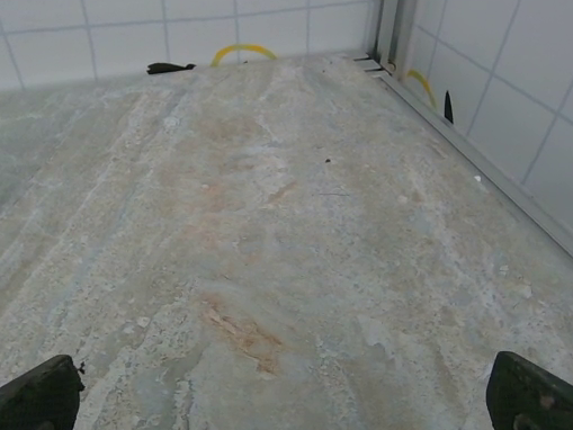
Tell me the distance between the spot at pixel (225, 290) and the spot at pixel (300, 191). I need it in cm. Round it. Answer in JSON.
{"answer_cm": 9}
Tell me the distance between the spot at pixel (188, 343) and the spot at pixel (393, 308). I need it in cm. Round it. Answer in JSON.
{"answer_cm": 10}
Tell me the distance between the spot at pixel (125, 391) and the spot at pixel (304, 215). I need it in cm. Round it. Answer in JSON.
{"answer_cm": 14}
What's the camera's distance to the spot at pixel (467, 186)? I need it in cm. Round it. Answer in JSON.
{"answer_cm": 30}
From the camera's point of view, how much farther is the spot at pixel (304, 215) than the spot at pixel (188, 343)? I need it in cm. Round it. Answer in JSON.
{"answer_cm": 7}
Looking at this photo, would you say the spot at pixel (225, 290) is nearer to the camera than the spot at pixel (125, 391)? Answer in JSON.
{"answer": false}
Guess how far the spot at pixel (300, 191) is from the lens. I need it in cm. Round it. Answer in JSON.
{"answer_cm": 29}
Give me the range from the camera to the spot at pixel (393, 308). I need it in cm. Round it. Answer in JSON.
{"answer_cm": 22}
